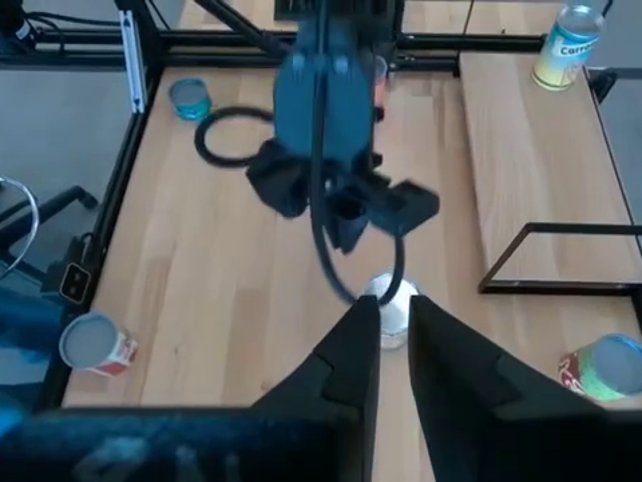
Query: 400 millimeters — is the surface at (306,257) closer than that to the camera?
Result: no
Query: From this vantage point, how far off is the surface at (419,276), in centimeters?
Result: 58.2
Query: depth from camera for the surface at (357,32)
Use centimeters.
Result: 27.1
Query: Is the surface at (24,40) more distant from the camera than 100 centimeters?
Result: no
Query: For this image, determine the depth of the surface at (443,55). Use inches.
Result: 29.4
